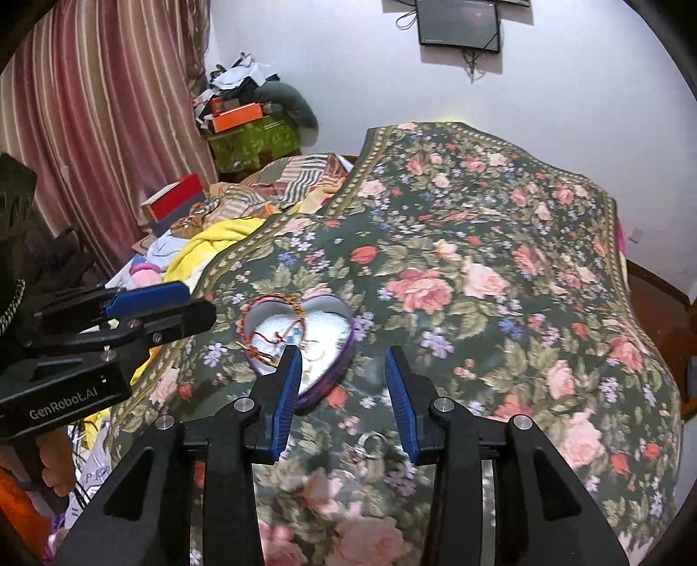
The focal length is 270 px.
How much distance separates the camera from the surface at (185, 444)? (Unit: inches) 2.4
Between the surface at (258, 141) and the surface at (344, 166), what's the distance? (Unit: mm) 734
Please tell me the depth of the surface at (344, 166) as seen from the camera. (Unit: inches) 36.8
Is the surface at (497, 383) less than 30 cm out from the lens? Yes.
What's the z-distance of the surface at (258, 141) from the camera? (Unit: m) 1.333
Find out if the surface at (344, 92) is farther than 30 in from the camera Yes.
